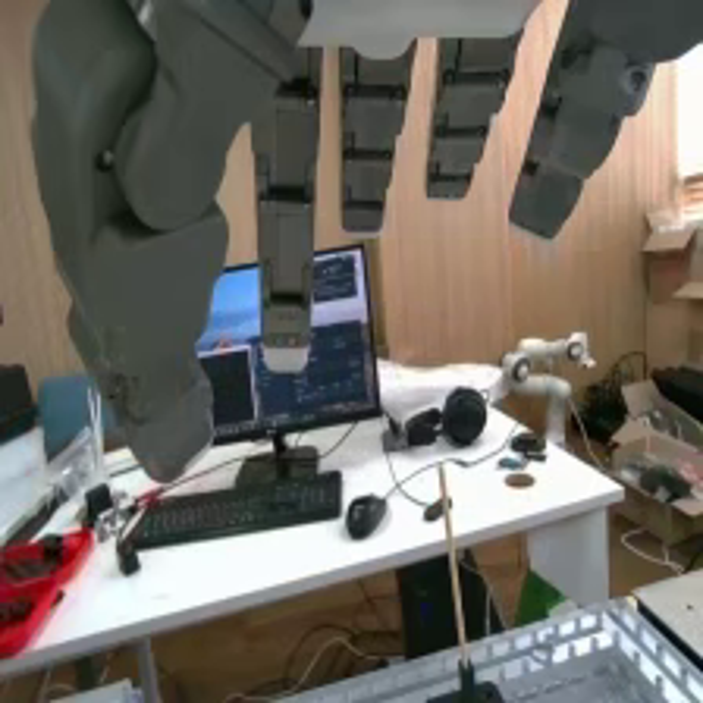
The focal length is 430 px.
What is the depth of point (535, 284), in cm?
278.5
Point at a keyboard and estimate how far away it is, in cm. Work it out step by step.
Position in the image: (318, 500)
Edge pixels: (134, 527), (339, 495)
Size in pixels = sqrt((339 - 134)^2 + (527 - 495)^2) = 207 px
True size ≈ 42.0 cm
Distance = focal length * true size / size in pixels = 430 * 42.0 / 207 = 87.2 cm
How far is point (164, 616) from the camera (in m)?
0.654
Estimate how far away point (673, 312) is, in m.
2.809
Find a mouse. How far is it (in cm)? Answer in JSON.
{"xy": [365, 516], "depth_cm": 77.0}
